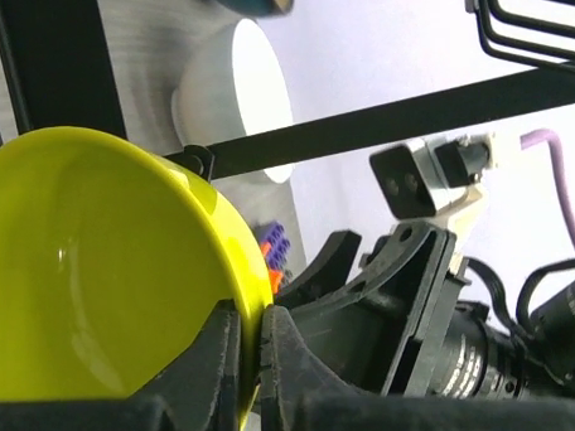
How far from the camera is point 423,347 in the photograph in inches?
8.79

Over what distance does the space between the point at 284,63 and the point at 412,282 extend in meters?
0.479

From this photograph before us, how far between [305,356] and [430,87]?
57.5 centimetres

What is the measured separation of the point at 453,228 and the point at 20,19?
0.683 feet

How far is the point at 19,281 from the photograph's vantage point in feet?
0.544

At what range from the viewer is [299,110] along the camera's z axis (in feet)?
2.174

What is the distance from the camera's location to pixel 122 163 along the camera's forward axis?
14.7 centimetres

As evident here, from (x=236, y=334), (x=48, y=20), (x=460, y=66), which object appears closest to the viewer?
(x=236, y=334)

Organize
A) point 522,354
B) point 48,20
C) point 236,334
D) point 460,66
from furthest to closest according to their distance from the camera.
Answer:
point 460,66 → point 522,354 → point 48,20 → point 236,334

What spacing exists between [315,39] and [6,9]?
1.552 ft

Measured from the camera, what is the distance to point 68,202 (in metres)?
0.161

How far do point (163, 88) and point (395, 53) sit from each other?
32.8cm

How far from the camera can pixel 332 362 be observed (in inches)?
8.74

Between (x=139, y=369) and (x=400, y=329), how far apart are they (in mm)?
105

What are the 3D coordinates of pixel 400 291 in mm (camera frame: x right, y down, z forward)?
(46, 32, 227)

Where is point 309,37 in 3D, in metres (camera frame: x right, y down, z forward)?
(0.024, -0.204, 0.643)

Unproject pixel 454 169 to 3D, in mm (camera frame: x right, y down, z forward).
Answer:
(81, -22, 272)

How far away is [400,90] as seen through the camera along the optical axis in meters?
0.637

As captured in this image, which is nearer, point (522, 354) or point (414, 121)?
point (414, 121)

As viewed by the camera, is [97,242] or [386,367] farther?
[386,367]

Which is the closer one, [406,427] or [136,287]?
[406,427]

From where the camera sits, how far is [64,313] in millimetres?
172

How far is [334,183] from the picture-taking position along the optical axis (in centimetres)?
67.2
